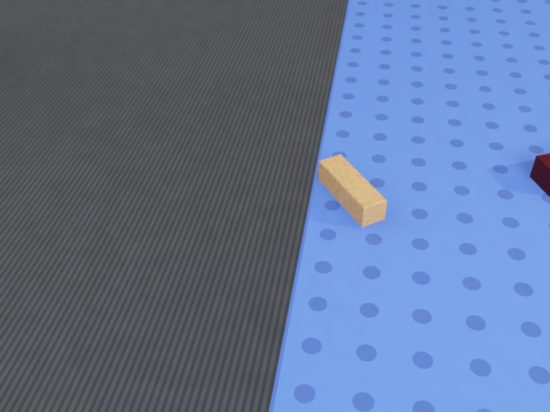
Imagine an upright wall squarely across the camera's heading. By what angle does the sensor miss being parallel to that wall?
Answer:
41°
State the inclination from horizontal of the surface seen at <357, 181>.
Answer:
0°
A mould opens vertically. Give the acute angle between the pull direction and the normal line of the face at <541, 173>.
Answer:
90°
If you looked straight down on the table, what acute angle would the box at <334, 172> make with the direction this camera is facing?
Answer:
26°
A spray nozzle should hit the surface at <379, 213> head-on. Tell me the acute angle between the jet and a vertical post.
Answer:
90°
